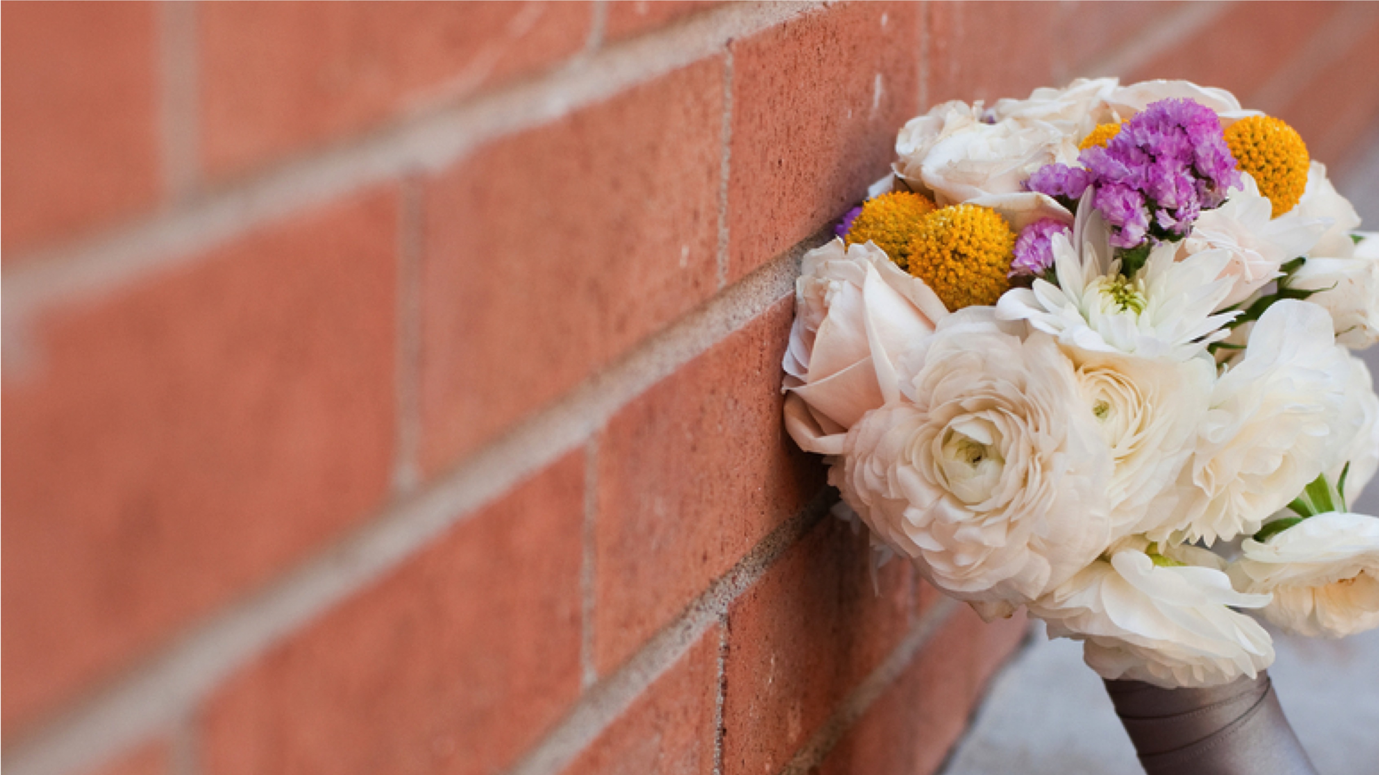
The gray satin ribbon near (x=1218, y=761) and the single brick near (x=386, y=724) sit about 32.5 cm from each other.
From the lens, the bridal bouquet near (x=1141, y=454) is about 70.7 cm away.
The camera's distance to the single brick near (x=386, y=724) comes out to 56.7 cm.
